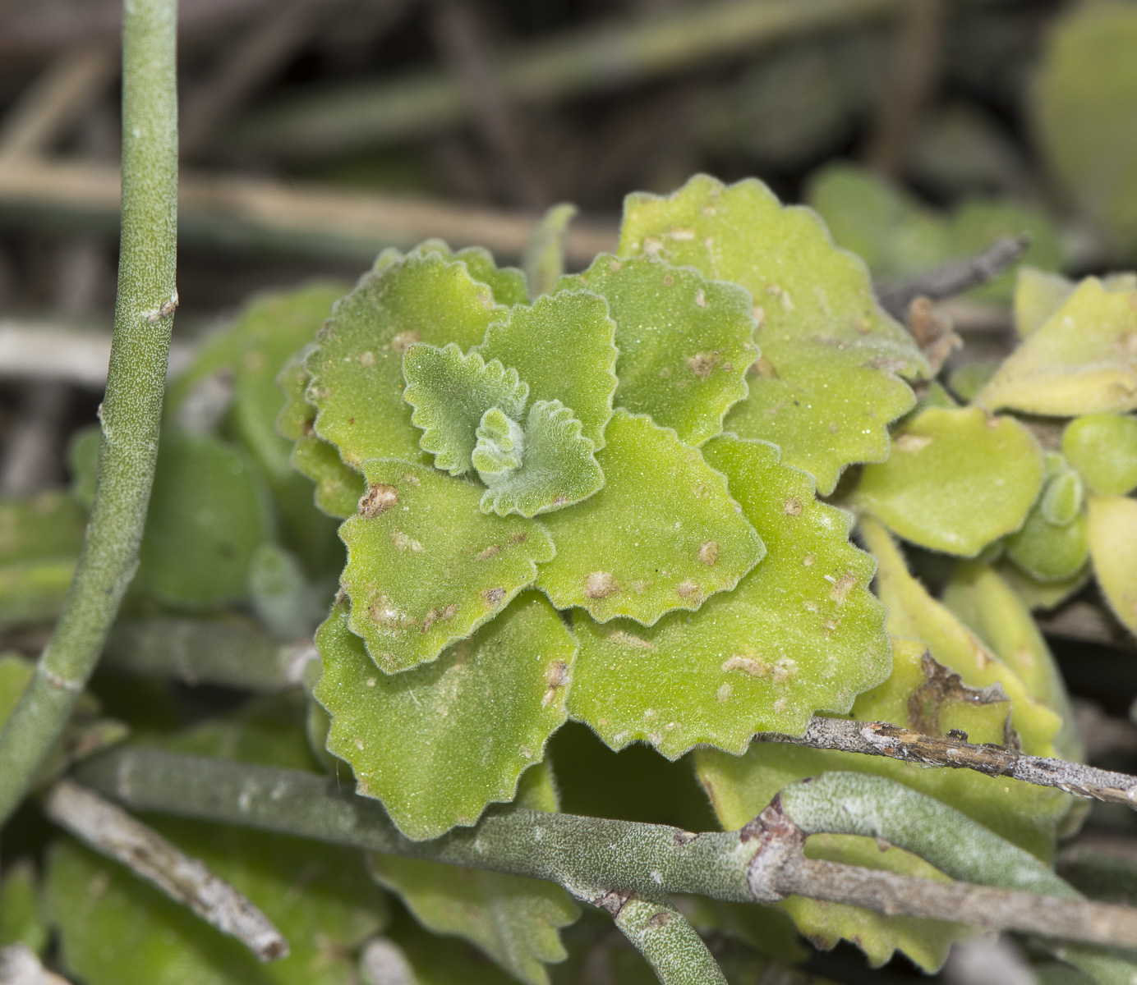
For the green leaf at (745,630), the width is four centimetres.
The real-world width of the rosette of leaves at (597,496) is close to eight centimetres.
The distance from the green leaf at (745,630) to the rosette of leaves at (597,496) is two centimetres.
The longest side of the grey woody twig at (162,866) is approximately four centimetres.
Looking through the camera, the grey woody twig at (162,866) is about twenty-five centimetres away.
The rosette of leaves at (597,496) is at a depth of twenty-two centimetres.
